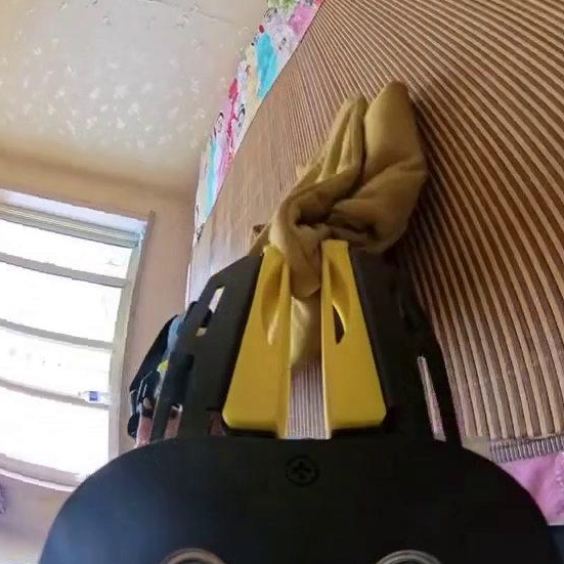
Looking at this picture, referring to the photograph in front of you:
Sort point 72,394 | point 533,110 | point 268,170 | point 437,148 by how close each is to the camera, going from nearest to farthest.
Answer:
point 533,110, point 437,148, point 268,170, point 72,394

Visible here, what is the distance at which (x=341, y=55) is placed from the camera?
1.308ft

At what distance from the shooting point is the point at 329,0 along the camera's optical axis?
1.570 ft

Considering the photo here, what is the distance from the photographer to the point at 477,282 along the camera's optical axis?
17.4cm

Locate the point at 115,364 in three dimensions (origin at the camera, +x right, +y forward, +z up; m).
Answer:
(-1.114, 1.722, -0.571)

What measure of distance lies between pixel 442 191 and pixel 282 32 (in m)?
1.05

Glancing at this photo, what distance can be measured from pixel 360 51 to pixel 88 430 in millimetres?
2263

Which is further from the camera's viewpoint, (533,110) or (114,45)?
(114,45)

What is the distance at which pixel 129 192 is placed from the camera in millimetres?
2093

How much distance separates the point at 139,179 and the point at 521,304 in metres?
2.50

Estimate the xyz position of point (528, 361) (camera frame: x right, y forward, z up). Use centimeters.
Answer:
(14.8, 13.3, -5.3)

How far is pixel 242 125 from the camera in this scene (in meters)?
1.01

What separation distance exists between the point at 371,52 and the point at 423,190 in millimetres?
270

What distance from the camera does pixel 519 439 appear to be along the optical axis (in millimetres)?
126

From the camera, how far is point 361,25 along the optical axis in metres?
0.35

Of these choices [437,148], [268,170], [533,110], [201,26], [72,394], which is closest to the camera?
[533,110]

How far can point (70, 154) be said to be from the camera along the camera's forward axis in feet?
5.75

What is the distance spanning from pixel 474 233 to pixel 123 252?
8.032 ft

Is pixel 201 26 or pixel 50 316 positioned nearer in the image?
pixel 201 26

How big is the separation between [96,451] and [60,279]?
1.24m

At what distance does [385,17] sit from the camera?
0.29m

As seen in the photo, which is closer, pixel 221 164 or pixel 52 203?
pixel 221 164

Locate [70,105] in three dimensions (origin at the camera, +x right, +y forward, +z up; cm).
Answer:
(-147.5, 141.3, 113.7)
